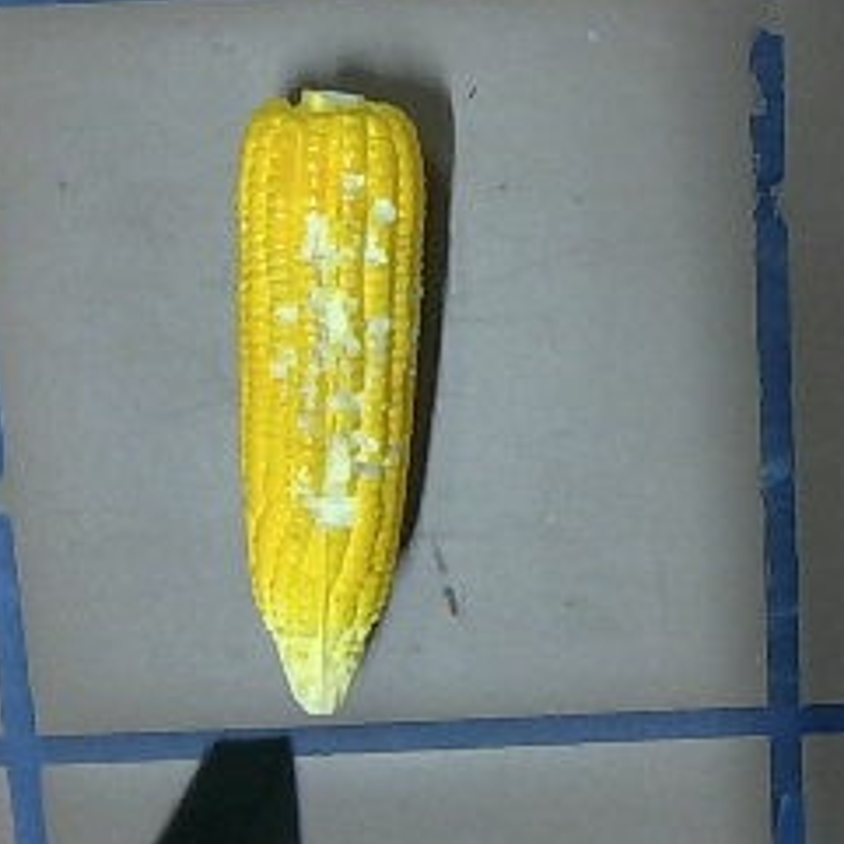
Check the length of the corn seen at column 330, row 162. Answer in a sentence.
The true length of the corn seen at column 330, row 162, not its pixel size, is 18.4 cm.
How wide does the hand have to open to take the corn seen at column 330, row 162? Answer in a sentence.
The corn seen at column 330, row 162 measures 4.7 cm across.
